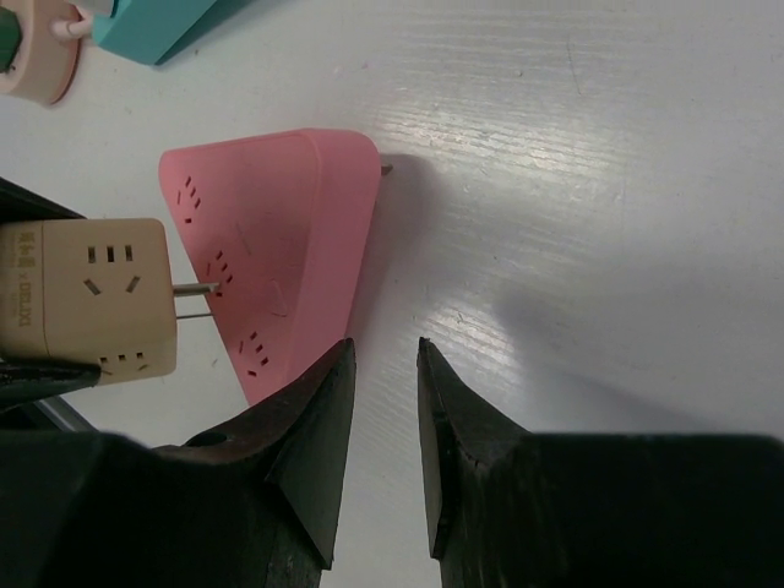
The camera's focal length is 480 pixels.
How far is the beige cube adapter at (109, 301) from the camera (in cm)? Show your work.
True span ≈ 6.6 cm
Edge pixels: (109, 219), (109, 382)
Apparent span = 382 − 219 = 163 px
Distance from the camera = focal length × true span ÷ apparent span = 480 × 6.6 ÷ 163 = 19.4 cm
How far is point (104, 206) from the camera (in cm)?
33.9
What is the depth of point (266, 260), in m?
0.200
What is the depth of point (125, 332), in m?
0.180
